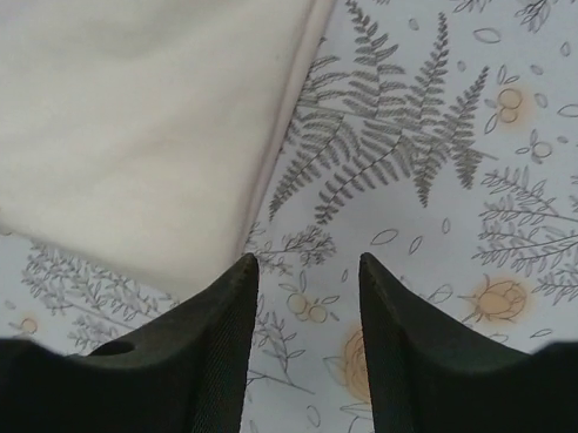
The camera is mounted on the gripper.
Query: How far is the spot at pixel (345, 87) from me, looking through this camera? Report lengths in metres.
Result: Looks like 0.19 metres.
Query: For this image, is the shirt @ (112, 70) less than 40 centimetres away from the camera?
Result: Yes
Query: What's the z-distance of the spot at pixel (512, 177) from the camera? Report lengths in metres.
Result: It's about 0.18 metres away.
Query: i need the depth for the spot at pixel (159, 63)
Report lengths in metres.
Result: About 0.19 metres.
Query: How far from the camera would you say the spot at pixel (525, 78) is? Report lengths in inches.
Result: Close to 7 inches.
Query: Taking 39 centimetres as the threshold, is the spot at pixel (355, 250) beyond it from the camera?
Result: No
